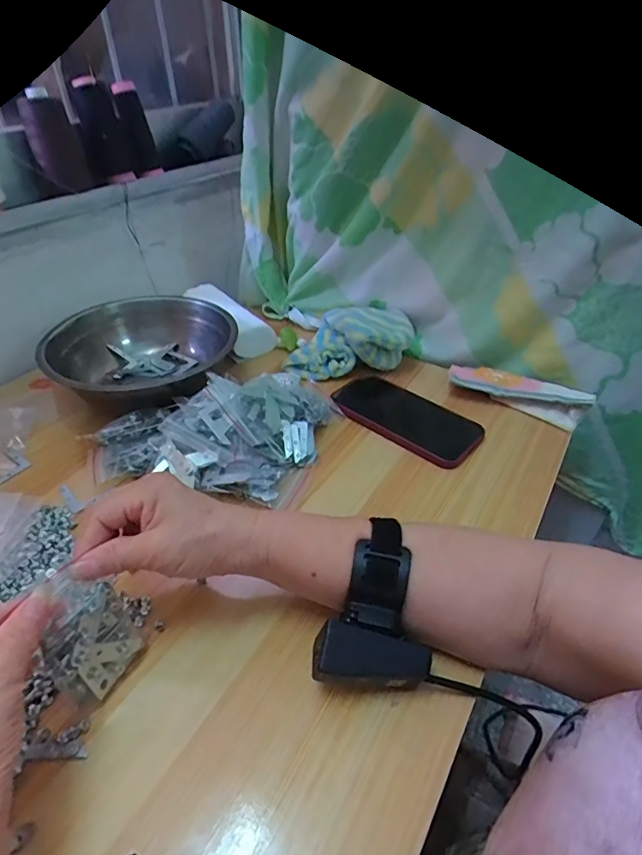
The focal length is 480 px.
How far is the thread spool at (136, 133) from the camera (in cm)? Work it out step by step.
Edges: (122, 80), (149, 173)
Physical size ≈ 13.5 cm
Size in the image = √((149 − 122)² + (173 − 80)²) = 97 px
Distance = focal length × physical size / size in the image = 480 × 13.5 / 97 = 66.8 cm
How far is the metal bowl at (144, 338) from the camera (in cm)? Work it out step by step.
Edges: (41, 370), (237, 326)
Physical size ≈ 24.3 cm
Size in the image = √((237 − 41)² + (370 − 326)²) = 201 px
Distance = focal length × physical size / size in the image = 480 × 24.3 / 201 = 58.0 cm
